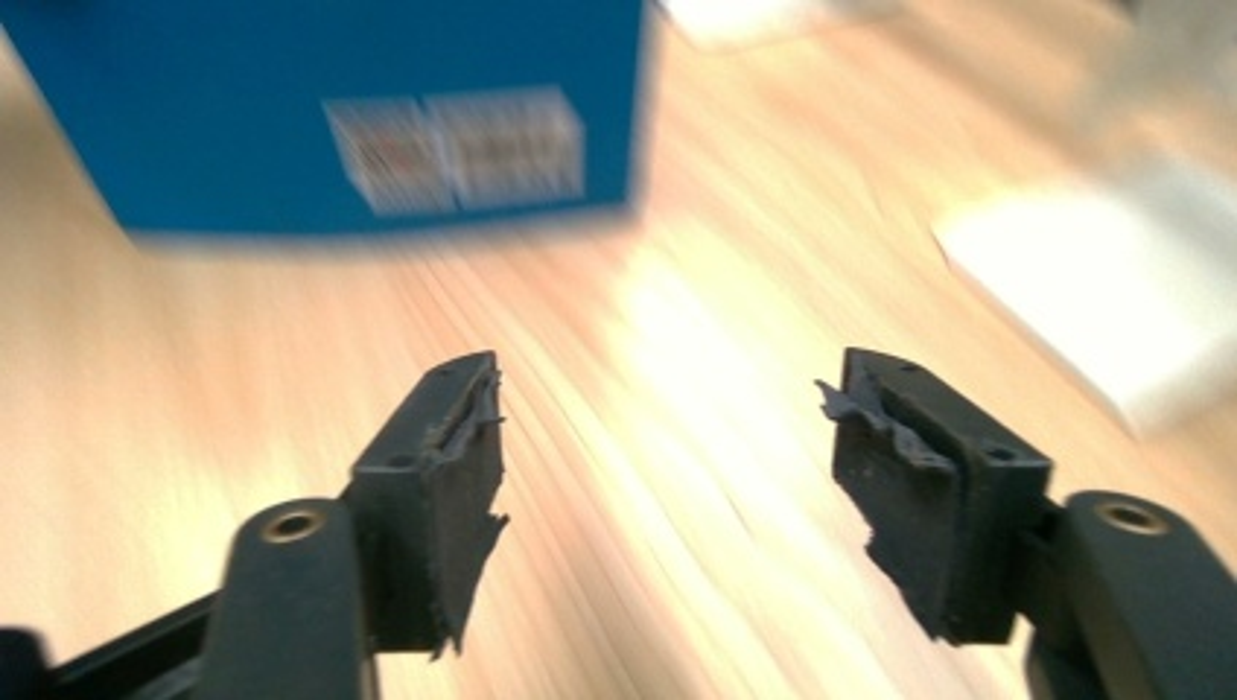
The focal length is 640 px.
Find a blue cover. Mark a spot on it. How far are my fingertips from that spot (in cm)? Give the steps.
Where the fingertips would meet: pixel (667, 386), depth: about 11.2 cm
Blue cover: pixel (264, 115), depth: about 17.0 cm
Forward = object depth - fingertip depth = 17.0 - 11.2 = 5.8 cm
Right of the fingertips: about -10.4 cm
Down from the fingertips: about -7.0 cm
Straight-line distance = sqrt(forward^2 + right^2 + down^2) = sqrt(5.8^2 + (-10.4)^2 + (-7.0)^2) = 13.8 cm
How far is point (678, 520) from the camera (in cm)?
15.5
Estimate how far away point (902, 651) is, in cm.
14.0
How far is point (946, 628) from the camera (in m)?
0.074
